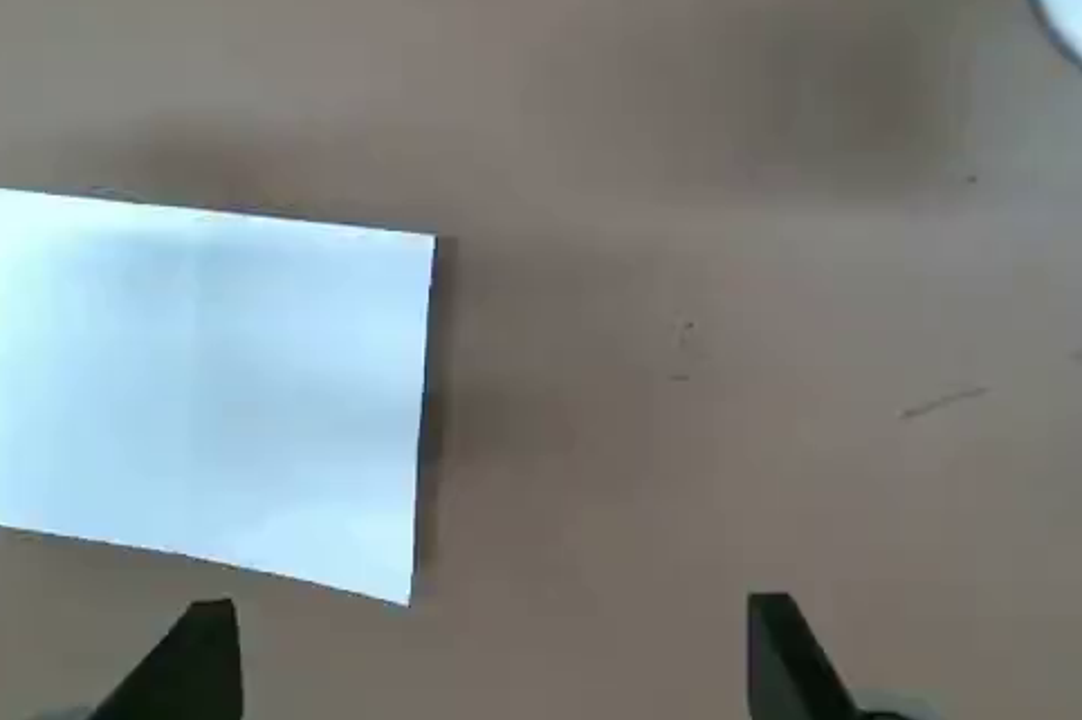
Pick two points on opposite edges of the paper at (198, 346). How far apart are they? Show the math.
True size ≈ 20.6 cm
Opposite edges: (177, 552), (213, 213)
Size in the image = √((213 - 177)² + (552 - 213)²) = 341 px
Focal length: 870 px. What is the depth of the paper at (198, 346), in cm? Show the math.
Distance from the camera = focal length × true size / size in the image = 870 × 20.6 / 341 = 52.6 cm
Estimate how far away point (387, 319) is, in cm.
48.2
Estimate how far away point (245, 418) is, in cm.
50.4
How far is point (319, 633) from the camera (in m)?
0.51
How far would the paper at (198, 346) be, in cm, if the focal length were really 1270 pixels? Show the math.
Distance from the camera = focal length × true size / size in the image = 1270 × 20.6 / 341 = 76.7 cm
